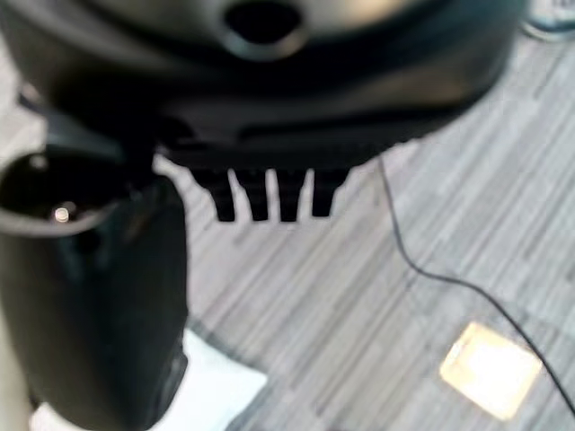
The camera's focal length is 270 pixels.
the surface at [268, 131] depth (from camera)	6.3 cm
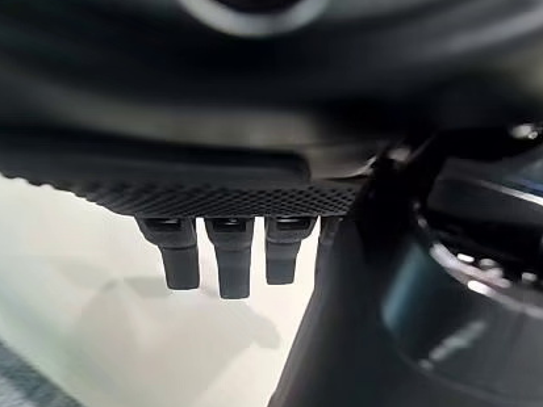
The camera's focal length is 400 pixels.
the surface at [241, 226] depth (from camera)	12.4 cm
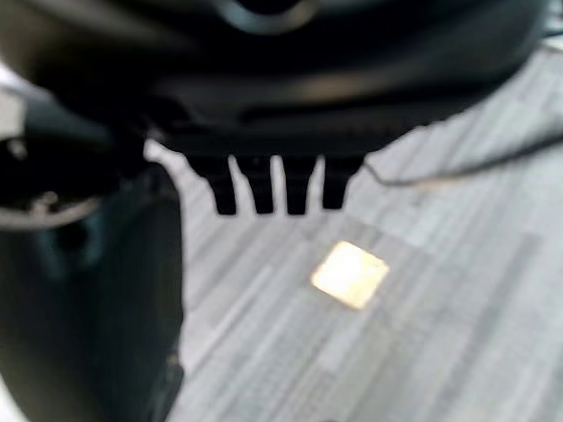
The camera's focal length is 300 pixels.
the surface at [5, 283] depth (from camera)	6.9 cm
